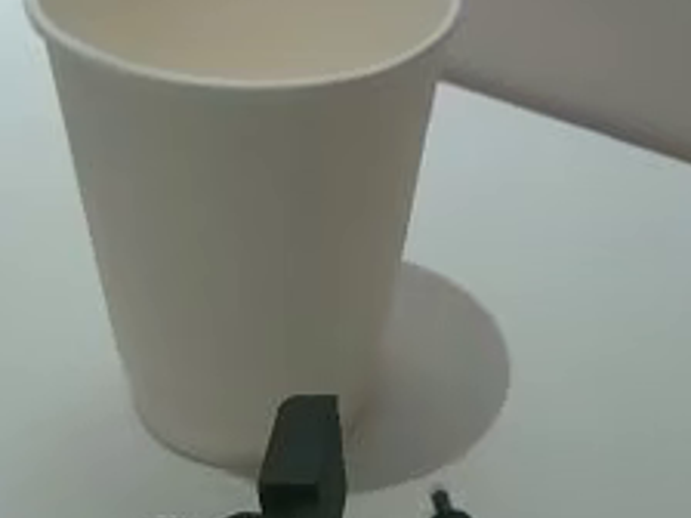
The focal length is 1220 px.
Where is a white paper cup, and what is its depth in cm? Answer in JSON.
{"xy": [242, 47], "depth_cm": 29.8}
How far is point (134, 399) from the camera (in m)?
0.296
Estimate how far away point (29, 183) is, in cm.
37.6
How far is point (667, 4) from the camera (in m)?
0.411
